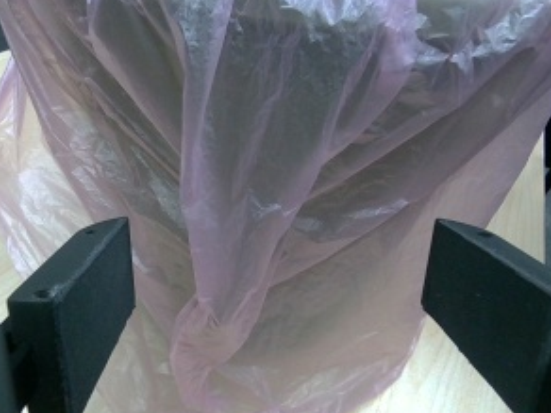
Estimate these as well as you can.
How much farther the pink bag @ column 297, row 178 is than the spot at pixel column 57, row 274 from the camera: 0.024 metres.
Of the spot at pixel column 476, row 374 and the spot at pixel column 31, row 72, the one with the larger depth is the spot at pixel column 476, row 374.
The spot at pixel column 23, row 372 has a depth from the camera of 0.058 metres.
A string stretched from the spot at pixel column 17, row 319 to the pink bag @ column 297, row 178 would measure 0.060 metres.
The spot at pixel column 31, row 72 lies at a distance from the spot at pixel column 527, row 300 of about 0.138 metres.
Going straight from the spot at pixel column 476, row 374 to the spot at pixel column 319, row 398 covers 0.108 metres.
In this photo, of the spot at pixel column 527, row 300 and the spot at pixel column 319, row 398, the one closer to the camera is the spot at pixel column 527, row 300.
